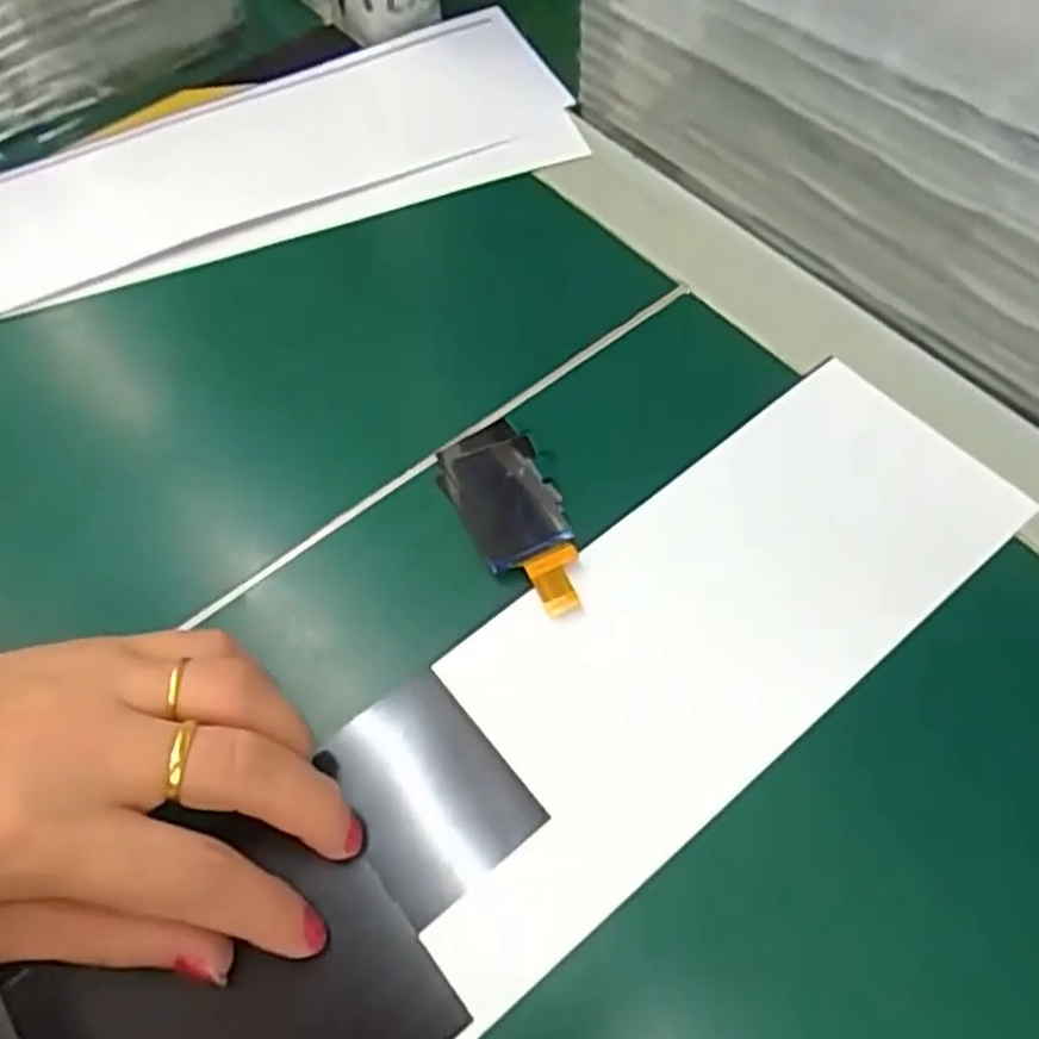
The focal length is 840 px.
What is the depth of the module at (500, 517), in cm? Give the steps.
Opposite edges: (470, 434), (572, 611)
Actual size ≈ 6.5 cm
Size in pixels = √((572 − 470)² + (611 − 434)²) = 204 px
Depth = focal length × actual size ÷ size in pixels = 840 × 6.5 ÷ 204 = 26.8 cm
